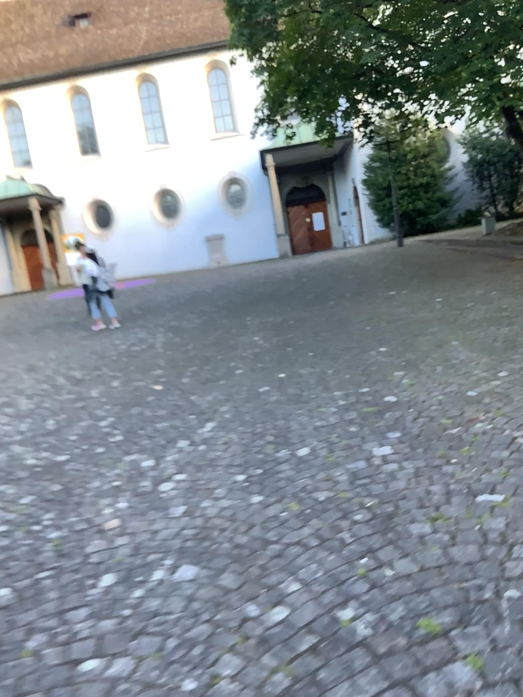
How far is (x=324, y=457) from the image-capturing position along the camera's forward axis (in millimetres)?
3383

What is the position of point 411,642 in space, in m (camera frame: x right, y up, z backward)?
(0.48, -0.95, -1.85)

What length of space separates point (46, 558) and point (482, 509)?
6.56ft

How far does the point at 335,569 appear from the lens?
2.29 meters

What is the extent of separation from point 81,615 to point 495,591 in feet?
5.05

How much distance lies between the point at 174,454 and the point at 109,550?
111cm

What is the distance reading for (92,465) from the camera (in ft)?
12.6

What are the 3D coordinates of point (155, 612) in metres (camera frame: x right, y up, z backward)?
(-0.40, -1.03, -2.22)

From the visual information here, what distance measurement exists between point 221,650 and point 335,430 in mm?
1976

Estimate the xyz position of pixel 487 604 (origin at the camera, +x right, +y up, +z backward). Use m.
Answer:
(0.76, -0.88, -1.96)

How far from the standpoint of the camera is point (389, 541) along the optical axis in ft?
7.93

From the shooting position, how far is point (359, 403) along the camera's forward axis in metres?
4.22

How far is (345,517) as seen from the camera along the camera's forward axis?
267 centimetres

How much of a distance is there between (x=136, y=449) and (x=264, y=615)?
2.12 m

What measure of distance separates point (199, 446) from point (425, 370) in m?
1.97

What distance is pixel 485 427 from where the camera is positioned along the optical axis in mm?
3369

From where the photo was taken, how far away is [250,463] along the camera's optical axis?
3.48 meters

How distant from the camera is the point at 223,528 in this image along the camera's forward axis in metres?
2.77
